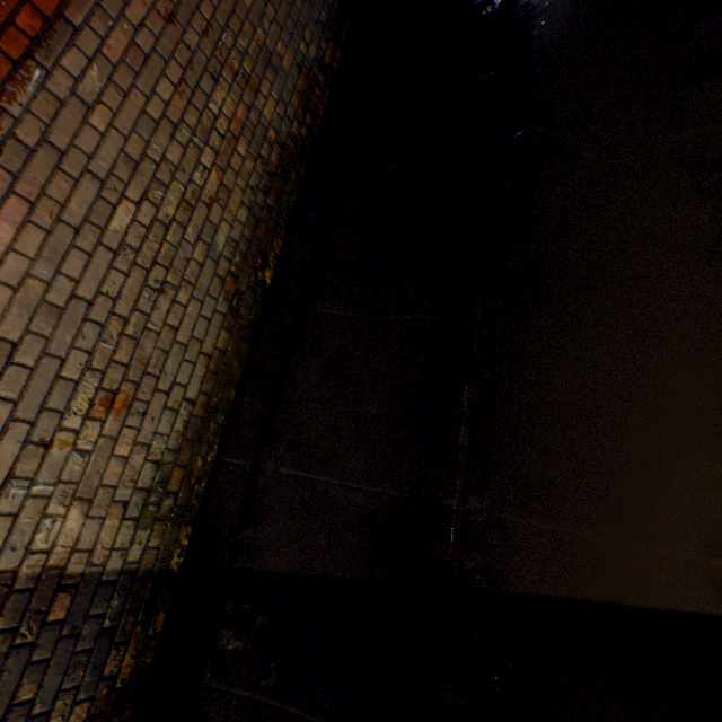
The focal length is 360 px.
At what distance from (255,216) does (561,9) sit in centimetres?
344

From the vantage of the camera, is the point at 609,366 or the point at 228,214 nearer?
the point at 609,366

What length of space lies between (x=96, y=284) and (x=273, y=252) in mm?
1328

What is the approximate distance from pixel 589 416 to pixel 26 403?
2.83m

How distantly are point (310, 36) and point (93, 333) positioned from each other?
11.0 ft

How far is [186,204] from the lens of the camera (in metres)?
2.30

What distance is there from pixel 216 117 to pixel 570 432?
3049mm

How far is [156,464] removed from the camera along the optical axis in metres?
2.12

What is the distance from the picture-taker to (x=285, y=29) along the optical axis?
3.07 m

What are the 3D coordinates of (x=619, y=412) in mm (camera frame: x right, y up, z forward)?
(1401, -278, 1953)

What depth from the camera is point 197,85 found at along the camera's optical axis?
238 centimetres

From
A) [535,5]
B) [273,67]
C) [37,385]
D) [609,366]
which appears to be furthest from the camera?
[535,5]

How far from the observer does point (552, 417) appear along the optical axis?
212cm

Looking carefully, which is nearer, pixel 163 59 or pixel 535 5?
pixel 163 59

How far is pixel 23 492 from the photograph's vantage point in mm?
1632

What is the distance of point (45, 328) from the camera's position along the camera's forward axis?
170 centimetres

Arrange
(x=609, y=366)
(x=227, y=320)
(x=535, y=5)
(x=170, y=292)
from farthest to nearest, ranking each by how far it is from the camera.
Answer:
(x=535, y=5), (x=227, y=320), (x=170, y=292), (x=609, y=366)

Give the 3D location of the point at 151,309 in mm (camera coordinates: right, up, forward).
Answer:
(-1225, 300, 2113)

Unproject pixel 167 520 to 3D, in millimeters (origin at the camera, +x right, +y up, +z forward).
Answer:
(-1166, -962, 2176)

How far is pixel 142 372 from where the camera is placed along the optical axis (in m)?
2.07

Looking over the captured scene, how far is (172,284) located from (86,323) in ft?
1.72

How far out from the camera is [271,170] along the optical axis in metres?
2.91

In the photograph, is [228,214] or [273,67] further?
[273,67]
